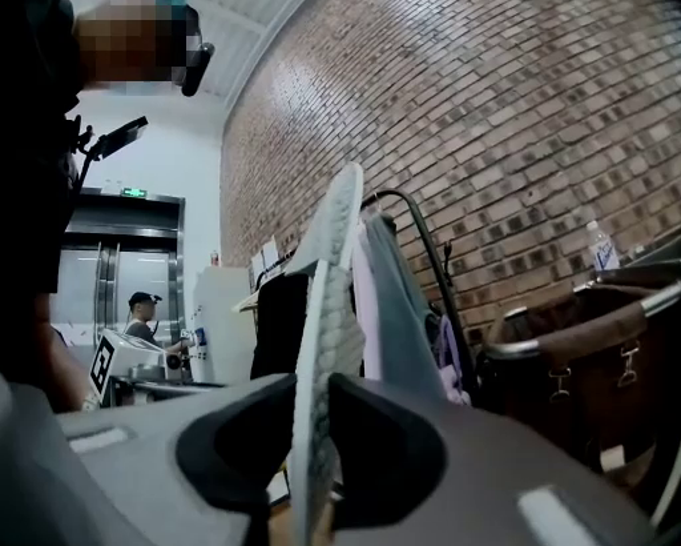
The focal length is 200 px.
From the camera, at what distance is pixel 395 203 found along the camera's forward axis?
0.84 meters

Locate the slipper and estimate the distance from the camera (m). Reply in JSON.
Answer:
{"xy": [327, 336], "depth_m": 0.106}

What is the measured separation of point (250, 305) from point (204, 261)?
2.07 m

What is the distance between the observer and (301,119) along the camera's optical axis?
1.34m

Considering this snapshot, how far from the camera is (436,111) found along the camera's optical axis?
692mm

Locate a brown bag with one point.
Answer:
(580,348)

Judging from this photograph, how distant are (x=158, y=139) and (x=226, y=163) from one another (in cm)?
139.5

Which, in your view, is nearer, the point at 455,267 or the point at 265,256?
the point at 455,267

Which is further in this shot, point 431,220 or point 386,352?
point 431,220

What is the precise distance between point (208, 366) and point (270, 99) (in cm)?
285.9

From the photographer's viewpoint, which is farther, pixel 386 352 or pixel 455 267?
pixel 455 267

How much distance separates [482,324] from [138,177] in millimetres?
3962

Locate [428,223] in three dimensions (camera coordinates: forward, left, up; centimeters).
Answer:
(74.7, -34.3, 19.1)

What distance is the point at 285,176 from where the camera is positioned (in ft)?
4.75

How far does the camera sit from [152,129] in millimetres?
2148

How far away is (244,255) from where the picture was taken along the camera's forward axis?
1957 mm

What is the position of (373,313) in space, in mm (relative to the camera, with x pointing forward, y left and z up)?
(385, -64, -78)

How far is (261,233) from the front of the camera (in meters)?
1.69

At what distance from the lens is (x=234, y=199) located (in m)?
2.25

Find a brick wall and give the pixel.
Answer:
(528, 96)
